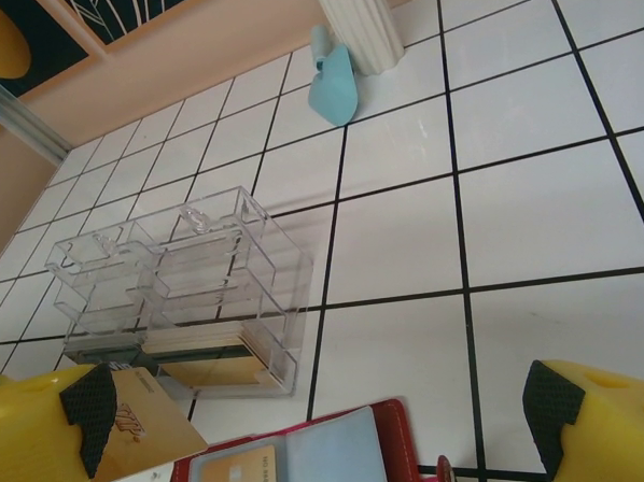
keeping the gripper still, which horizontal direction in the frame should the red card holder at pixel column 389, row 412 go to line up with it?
left

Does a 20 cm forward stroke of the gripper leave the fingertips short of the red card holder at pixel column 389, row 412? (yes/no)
No

